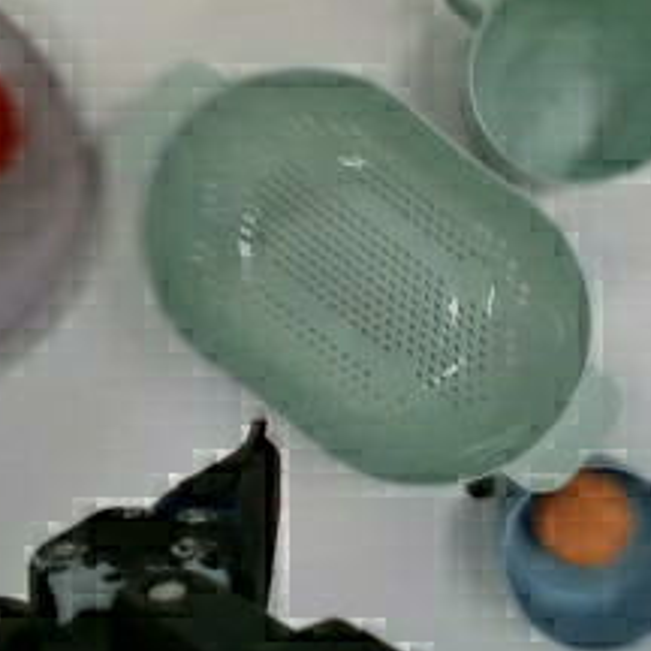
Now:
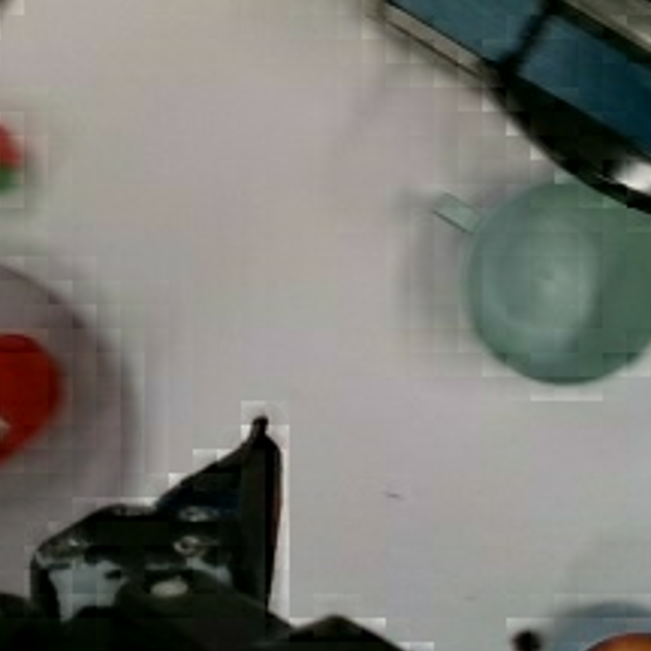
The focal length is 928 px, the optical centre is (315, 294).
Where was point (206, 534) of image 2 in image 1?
on the gripper
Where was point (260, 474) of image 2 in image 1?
on the gripper
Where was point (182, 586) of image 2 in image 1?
on the gripper
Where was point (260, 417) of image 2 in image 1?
hidden
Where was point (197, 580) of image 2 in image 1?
on the gripper
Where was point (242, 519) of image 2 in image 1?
on the gripper
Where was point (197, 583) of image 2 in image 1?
on the gripper
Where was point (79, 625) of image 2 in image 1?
on the gripper
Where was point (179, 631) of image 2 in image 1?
on the gripper
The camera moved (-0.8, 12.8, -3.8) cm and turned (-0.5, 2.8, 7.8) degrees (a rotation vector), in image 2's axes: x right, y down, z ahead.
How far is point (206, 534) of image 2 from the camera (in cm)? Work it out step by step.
Match in image 1: it moves with the camera, so can't triangulate
Depth by eye ~ 11.6 cm
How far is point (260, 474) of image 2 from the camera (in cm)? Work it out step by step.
Match in image 1: it moves with the camera, so can't triangulate
Depth by eye ~ 13.7 cm
